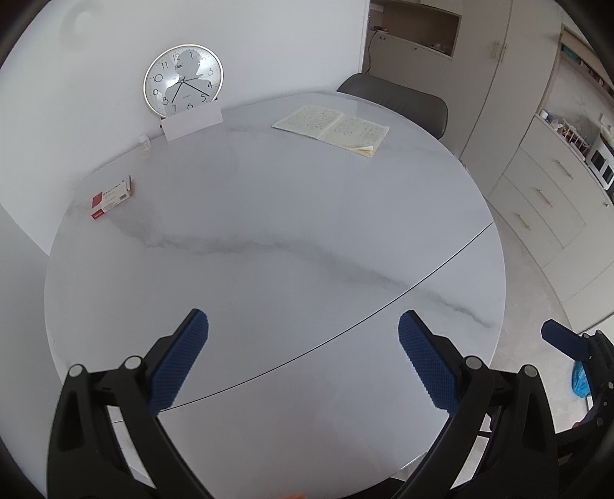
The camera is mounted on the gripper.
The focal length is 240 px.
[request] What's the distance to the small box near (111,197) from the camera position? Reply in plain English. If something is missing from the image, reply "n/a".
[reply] The z-distance from the camera to the small box near (111,197) is 18.1 inches.
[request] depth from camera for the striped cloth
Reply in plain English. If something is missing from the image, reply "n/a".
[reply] n/a
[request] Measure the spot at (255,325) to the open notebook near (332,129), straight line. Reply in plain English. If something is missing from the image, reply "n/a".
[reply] A string stretched from the spot at (255,325) to the open notebook near (332,129) would measure 22.3 inches.
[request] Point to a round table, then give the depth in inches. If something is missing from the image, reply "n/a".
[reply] (269,238), 16.4 inches
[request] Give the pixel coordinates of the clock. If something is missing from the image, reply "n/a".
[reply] (183,85)
